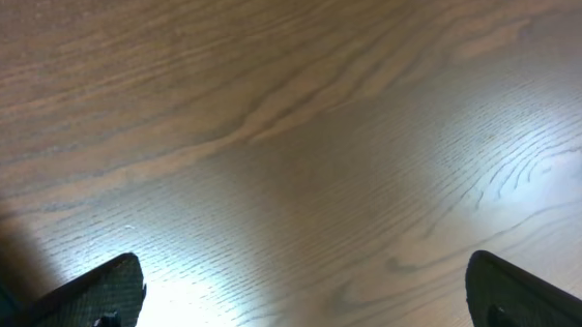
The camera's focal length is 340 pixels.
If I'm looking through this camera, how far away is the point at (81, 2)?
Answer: It's roughly 24 centimeters from the lens.
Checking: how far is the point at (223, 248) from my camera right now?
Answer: Maybe 31 centimeters.
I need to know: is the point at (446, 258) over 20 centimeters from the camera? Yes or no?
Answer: yes
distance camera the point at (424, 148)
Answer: 36 centimeters from the camera.
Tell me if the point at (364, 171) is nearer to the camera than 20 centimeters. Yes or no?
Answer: no
